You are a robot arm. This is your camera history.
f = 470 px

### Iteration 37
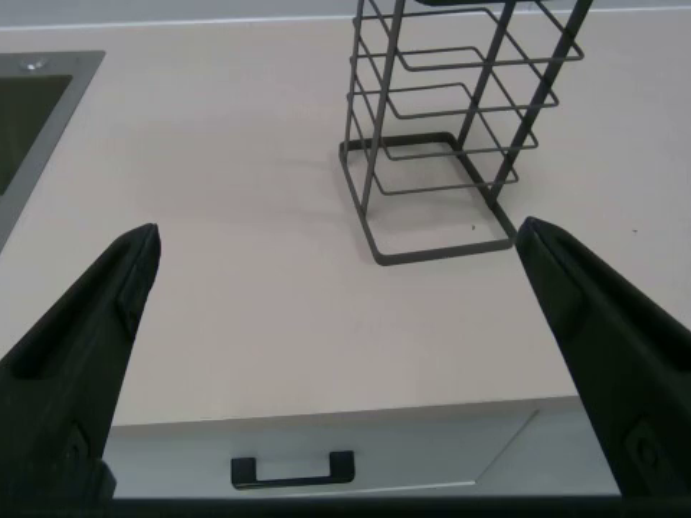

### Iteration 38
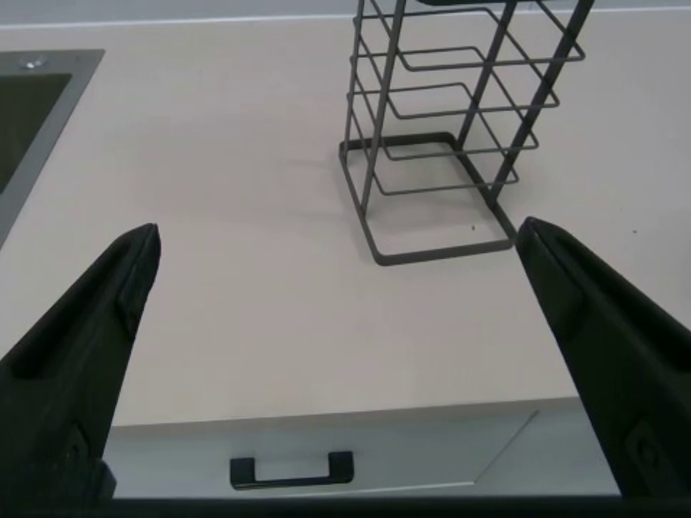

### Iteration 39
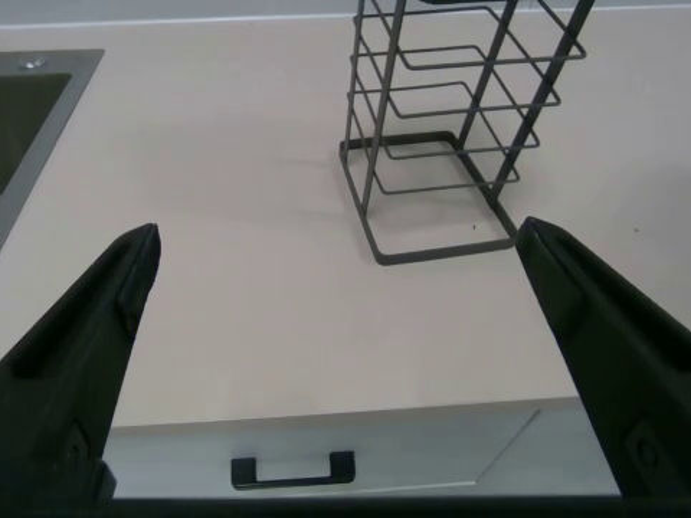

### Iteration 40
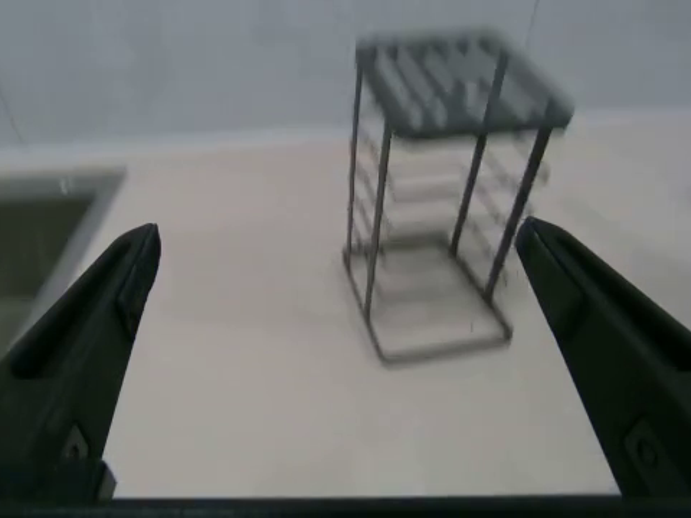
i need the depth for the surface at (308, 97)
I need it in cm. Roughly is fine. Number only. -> 73
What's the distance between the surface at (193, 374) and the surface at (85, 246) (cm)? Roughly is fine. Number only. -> 25
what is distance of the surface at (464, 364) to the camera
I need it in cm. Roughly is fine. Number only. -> 39
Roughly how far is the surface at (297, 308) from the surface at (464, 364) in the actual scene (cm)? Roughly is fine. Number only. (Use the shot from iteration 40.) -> 15
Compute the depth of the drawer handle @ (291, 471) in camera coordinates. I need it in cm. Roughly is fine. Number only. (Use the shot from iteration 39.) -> 36
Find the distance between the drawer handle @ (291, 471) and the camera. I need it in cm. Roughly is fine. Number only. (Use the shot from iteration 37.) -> 36
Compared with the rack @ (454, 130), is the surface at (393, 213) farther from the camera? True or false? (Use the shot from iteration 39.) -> False.
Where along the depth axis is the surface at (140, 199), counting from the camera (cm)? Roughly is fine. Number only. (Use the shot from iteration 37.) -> 39
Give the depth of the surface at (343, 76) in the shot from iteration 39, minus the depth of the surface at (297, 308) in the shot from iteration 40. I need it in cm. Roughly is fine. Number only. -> 13
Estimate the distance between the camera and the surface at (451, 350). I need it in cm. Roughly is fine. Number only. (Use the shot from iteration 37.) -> 31
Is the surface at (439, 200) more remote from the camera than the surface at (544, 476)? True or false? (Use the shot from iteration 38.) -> False.
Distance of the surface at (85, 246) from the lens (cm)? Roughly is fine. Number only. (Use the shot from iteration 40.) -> 51
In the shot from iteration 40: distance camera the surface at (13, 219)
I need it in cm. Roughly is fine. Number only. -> 59
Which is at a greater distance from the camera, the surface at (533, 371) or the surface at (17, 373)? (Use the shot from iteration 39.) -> surface at (533, 371)
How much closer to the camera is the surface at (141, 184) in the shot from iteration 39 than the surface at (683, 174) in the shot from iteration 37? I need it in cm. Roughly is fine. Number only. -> 7
